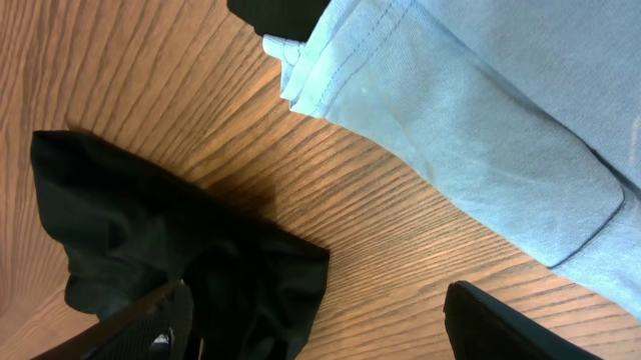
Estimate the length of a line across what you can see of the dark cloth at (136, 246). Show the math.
Actual span ≈ 22.8 cm
Edges: (38, 200), (310, 329)
Apparent span = √((310 - 38)² + (329 - 200)²) = 301 px
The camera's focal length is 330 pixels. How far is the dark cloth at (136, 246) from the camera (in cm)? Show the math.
Distance = focal length × actual span / apparent span = 330 × 22.8 / 301 = 25.0 cm
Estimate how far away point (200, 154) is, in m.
0.216
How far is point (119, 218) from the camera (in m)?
0.233
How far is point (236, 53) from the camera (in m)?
0.169
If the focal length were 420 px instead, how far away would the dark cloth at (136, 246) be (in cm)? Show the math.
Distance = focal length × actual span / apparent span = 420 × 22.8 / 301 = 31.8 cm
